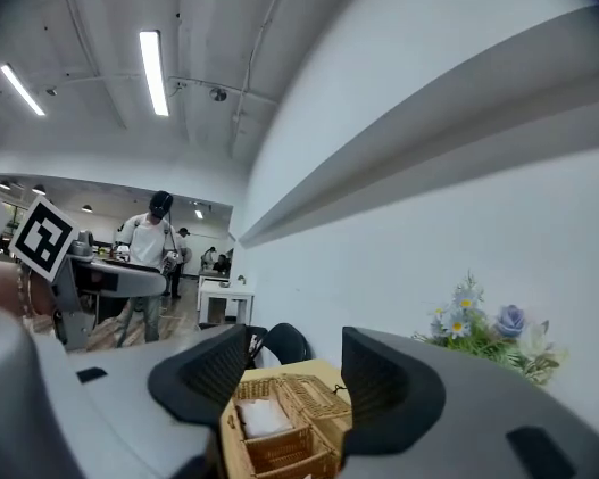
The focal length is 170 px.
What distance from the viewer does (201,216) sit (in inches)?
169.56

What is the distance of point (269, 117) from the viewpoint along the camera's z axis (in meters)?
2.11

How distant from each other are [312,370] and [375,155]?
757 millimetres

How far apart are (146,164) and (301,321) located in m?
3.57

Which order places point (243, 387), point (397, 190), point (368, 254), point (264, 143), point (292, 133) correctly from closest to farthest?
point (243, 387) < point (397, 190) < point (368, 254) < point (292, 133) < point (264, 143)

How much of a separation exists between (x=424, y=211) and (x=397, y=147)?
20.7cm

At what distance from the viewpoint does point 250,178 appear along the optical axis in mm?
2806

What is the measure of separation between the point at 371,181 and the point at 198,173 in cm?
322.1

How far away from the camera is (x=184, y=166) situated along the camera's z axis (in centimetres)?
266.7

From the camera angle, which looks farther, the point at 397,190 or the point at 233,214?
the point at 233,214

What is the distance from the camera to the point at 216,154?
2988mm

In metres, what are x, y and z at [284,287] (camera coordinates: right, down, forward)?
(-0.098, 0.316, 1.106)

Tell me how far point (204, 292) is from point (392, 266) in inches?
70.71

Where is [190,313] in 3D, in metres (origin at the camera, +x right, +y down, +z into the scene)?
(-2.195, 1.477, 2.925)

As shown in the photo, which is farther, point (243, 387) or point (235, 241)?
point (235, 241)

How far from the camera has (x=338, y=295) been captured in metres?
0.64

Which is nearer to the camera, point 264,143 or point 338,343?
point 338,343

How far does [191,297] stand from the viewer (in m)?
3.85

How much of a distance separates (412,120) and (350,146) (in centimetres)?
18.7

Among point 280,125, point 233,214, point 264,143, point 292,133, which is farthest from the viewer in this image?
point 233,214

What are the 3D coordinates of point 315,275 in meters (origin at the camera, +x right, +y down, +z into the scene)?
(0.076, 0.173, 0.805)

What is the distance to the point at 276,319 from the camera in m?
1.14

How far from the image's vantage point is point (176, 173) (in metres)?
2.59
